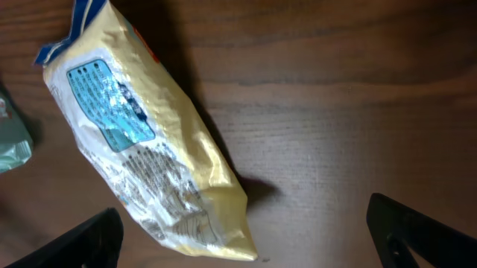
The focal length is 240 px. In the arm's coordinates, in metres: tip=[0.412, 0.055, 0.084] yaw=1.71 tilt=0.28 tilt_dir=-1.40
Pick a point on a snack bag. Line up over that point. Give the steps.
Snack bag: pixel (144, 141)
Going straight down, the gripper lands at: (273, 128)
Gap right in the picture ≈ -0.081 m
Gap up in the picture ≈ -0.004 m
Picture right, in the arm's axes = (cos(yaw), sin(yaw)) = (cos(1.71), sin(1.71)) = (-0.139, 0.990)
Picture up, in the arm's axes = (-sin(yaw), cos(yaw)) = (-0.990, -0.139)
Move = gap right × picture right + gap up × picture up = -0.081 × (-0.139, 0.990) + (-0.004) × (-0.990, -0.139) = (0.015, -0.080) m
Goal = tip + move = (0.412, 0.055) + (0.015, -0.080) = (0.427, -0.025) m
Length of the move = √(0.015² + (-0.080)²) = 0.081 m
Lined up before the move (within 0.02 m)? 0.081 ≥ 0.02, so no
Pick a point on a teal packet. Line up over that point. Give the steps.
Teal packet: pixel (16, 138)
Going straight down, the gripper lands at: (273, 128)
Gap right in the picture ≈ -0.256 m
Gap up in the picture ≈ -0.038 m
Picture right, in the arm's axes = (cos(yaw), sin(yaw)) = (cos(1.71), sin(1.71)) = (-0.139, 0.990)
Picture up, in the arm's axes = (-sin(yaw), cos(yaw)) = (-0.990, -0.139)
Move = gap right × picture right + gap up × picture up = -0.256 × (-0.139, 0.990) + (-0.038) × (-0.990, -0.139) = (0.073, -0.248) m
Goal = tip + move = (0.412, 0.055) + (0.073, -0.248) = (0.485, -0.193) m
Length of the move = √(0.073² + (-0.248)²) = 0.259 m
Lined up before the move (within 0.02 m)? 0.259 ≥ 0.02, so no
